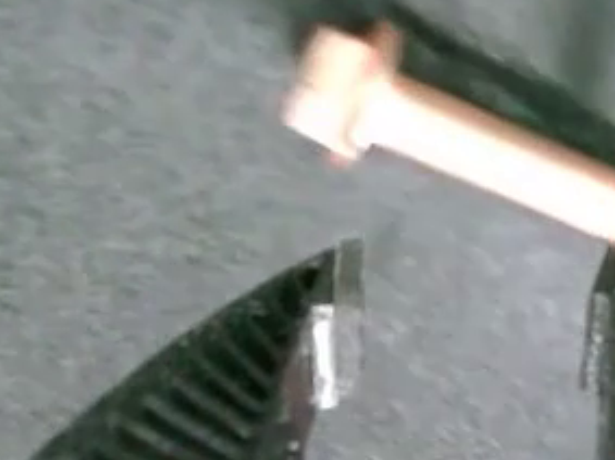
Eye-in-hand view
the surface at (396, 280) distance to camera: 16 cm.
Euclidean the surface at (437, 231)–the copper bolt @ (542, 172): 2 cm.
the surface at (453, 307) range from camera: 16 cm.
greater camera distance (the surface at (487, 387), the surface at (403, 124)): The surface at (487, 387).
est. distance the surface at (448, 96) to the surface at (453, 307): 4 cm.
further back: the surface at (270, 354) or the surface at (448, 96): The surface at (448, 96).
